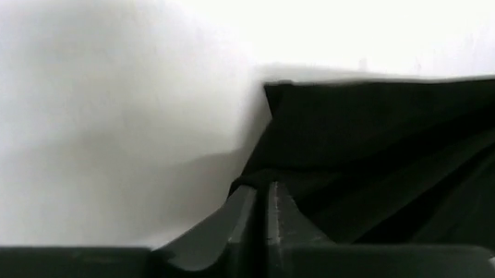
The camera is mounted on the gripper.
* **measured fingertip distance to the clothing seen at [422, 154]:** 11.9 cm
